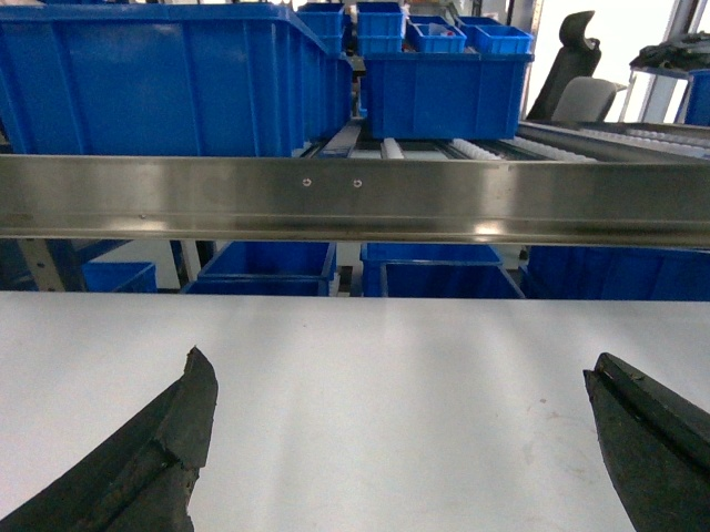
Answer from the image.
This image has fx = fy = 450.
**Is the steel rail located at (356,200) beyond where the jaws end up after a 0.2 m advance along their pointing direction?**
yep

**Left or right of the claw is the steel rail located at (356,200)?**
left

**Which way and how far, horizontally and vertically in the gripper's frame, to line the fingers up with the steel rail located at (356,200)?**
0.015 m to the left, then 0.122 m down

